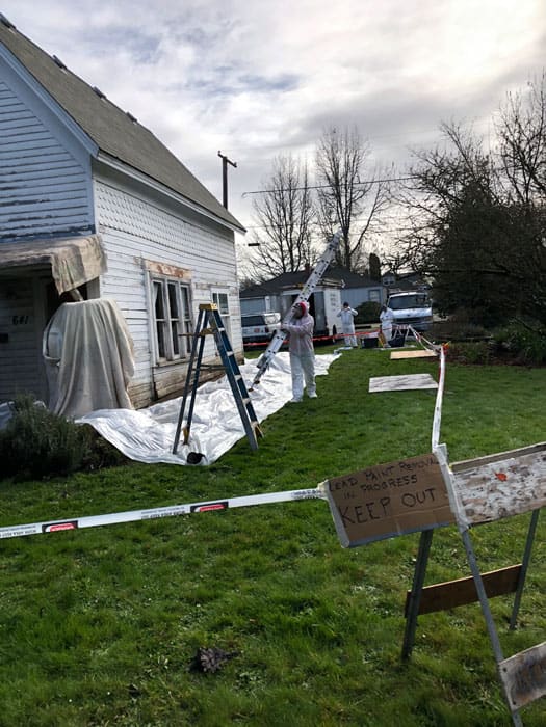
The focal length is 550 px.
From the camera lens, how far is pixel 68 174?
8.79 meters

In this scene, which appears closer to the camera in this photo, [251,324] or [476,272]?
[476,272]

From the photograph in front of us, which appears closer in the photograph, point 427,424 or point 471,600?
point 471,600

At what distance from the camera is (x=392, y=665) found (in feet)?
8.93

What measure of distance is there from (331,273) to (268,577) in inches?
1561

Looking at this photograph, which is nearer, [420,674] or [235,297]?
[420,674]

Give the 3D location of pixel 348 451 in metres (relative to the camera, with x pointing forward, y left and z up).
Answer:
(6.76, -0.93, -1.08)

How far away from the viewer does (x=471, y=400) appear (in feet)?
31.7

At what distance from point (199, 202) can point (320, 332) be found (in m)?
14.9

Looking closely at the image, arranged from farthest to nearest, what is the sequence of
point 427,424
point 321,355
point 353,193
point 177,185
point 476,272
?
point 353,193, point 321,355, point 476,272, point 177,185, point 427,424

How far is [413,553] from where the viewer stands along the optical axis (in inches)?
154

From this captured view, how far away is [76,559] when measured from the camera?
13.7 ft

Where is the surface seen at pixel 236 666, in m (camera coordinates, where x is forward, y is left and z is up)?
(2.78, 0.18, -1.52)

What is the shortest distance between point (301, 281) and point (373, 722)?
32332mm

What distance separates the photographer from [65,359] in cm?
804

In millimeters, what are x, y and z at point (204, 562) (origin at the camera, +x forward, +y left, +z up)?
(3988, 495, -1438)

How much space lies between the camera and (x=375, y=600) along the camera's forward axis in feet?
10.8

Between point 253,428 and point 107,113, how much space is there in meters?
9.00

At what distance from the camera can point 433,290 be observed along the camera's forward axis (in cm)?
1853

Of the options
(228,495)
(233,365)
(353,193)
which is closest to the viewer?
(228,495)

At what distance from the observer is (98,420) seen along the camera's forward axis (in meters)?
7.28

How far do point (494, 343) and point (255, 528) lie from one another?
46.1ft

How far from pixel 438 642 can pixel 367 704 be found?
0.60 meters
